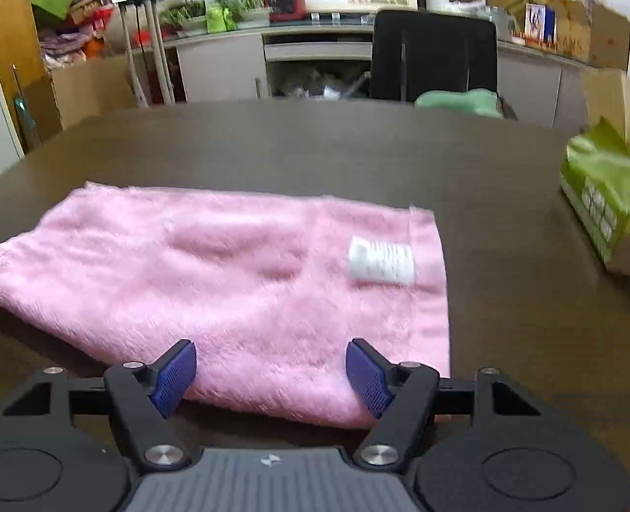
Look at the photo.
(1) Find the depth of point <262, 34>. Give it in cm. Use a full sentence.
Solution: Seen from the camera, point <262, 34> lies at a depth of 133.4 centimeters.
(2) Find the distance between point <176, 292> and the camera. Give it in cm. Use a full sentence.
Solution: Looking through the camera, point <176, 292> is about 19.9 centimeters away.
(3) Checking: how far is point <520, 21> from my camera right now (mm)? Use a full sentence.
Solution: The camera is separated from point <520, 21> by 1422 millimeters.
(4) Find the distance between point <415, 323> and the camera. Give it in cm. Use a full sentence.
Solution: The distance from the camera to point <415, 323> is 17.8 centimeters.
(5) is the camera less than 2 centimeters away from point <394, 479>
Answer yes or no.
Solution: No
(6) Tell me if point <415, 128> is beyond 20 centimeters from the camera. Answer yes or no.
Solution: Yes
